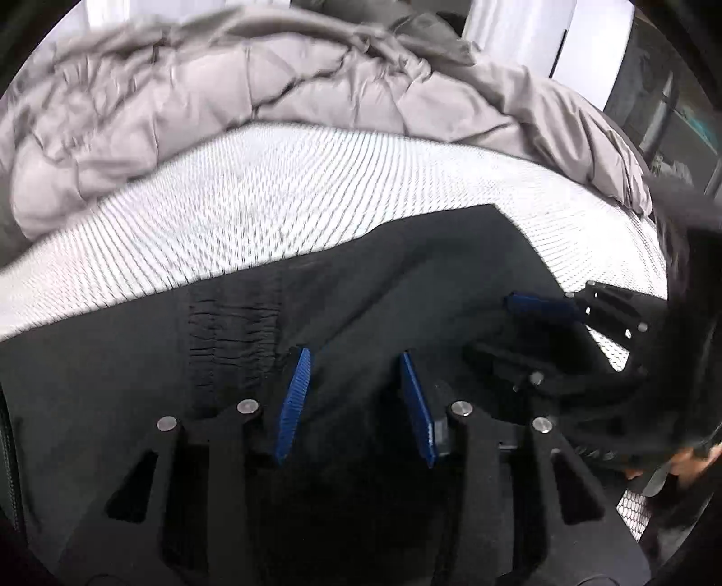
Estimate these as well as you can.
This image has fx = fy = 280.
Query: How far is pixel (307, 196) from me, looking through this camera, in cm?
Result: 26.9 cm.
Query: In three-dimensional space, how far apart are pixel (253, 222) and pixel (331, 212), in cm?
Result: 7.3 cm.
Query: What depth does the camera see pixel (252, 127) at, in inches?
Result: 14.2 in.
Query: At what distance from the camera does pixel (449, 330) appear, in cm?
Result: 13.4 cm.
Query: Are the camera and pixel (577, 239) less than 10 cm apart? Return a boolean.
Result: False
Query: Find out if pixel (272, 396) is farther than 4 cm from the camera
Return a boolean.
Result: True
